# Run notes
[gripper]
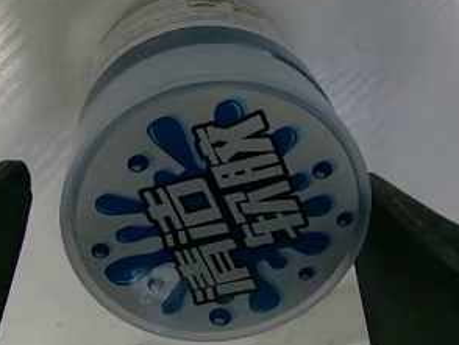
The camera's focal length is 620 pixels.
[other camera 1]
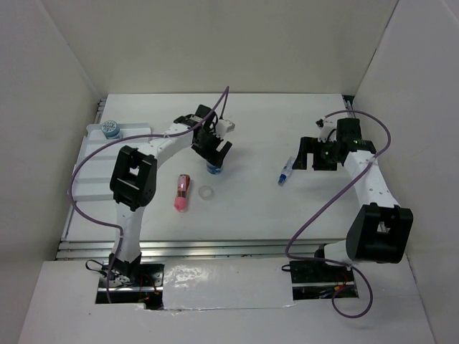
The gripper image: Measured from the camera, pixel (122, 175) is 11.7 centimeters away.
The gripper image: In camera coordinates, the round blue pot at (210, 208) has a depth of 12.3 centimeters.
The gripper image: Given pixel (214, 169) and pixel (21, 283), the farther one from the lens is pixel (21, 283).
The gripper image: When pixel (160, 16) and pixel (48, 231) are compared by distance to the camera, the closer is pixel (160, 16).
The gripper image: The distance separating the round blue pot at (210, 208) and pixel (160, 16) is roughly 5.6 centimeters.
